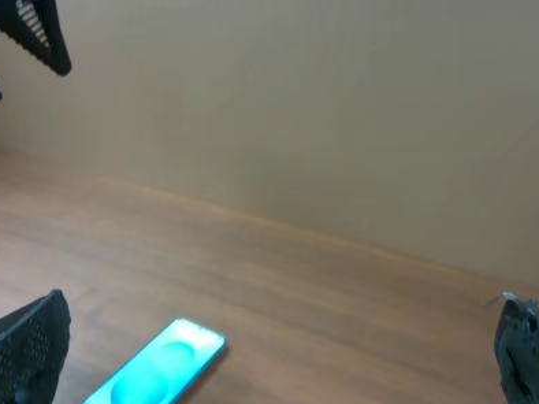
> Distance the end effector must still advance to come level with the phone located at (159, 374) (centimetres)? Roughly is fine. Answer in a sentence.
The remaining forward travel before the fingers are even with the phone located at (159, 374) is 22cm.
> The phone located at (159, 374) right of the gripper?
no
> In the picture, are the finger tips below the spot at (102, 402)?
No.
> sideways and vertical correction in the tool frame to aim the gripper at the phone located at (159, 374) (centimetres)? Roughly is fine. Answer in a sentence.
The in-plane displacement from the gripper axis to the phone located at (159, 374) amounts to 12cm to the left and 29cm down.
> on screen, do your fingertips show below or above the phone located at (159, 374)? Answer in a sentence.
In the picture, the fingertips are above the phone located at (159, 374).
